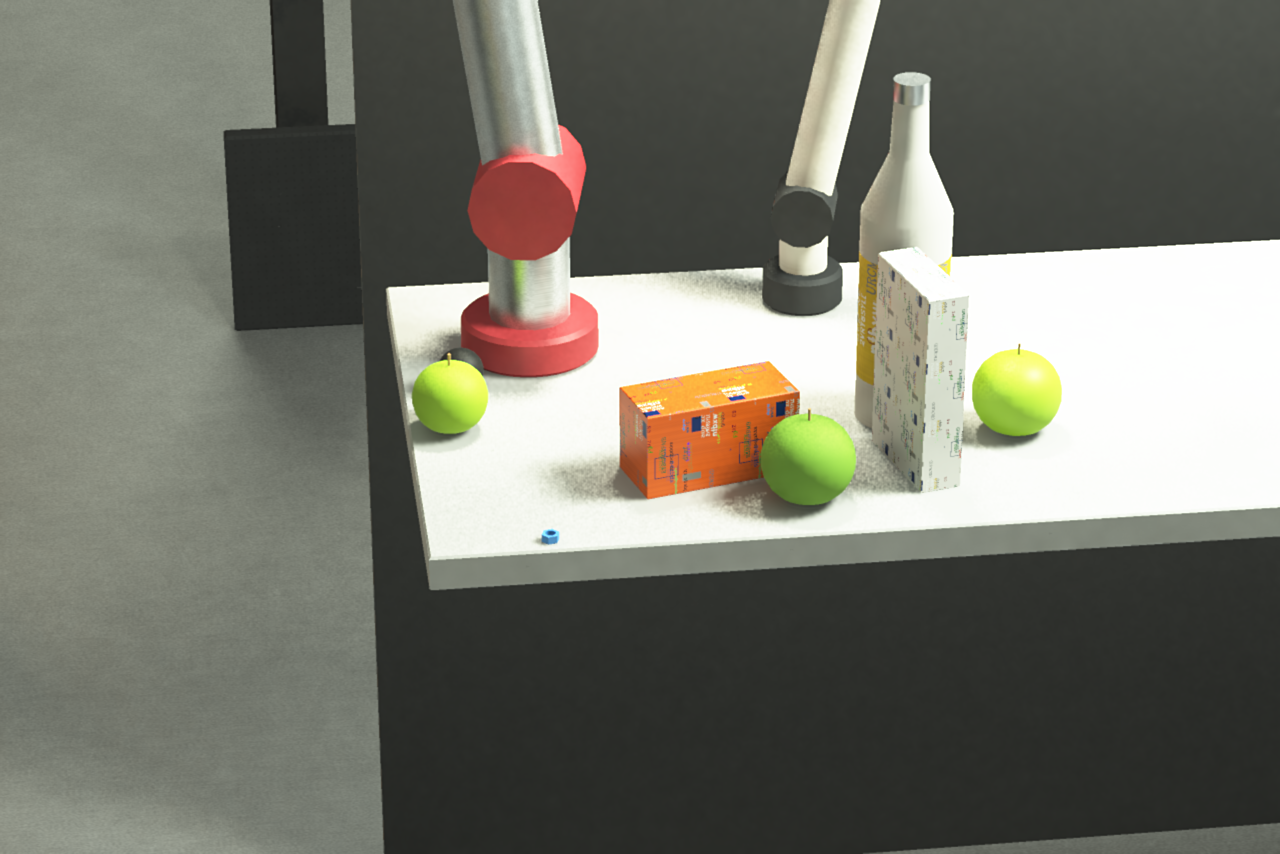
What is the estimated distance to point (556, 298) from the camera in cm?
297.2

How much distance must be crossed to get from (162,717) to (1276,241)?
1.525 meters

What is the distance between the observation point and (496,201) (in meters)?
2.905

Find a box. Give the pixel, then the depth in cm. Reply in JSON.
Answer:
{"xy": [920, 369], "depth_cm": 274.1}

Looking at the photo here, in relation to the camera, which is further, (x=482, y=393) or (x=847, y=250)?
(x=847, y=250)

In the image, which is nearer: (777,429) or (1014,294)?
(777,429)

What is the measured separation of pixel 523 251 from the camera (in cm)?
292.5

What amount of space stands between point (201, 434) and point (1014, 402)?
2.109 metres

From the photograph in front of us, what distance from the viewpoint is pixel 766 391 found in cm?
278.0

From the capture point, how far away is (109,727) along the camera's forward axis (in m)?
4.053

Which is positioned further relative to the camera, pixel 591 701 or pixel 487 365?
pixel 591 701

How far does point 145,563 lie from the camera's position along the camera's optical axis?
173.50 inches

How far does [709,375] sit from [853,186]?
69.4cm

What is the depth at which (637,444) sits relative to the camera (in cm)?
277.0

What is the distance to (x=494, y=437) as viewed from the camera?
2.869 m

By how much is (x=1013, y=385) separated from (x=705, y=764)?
1.020 metres

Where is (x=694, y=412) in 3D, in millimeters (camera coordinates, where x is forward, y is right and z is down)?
(2751, 44, -12)

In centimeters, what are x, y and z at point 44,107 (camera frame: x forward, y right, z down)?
(582.1, -100.7, -54.0)
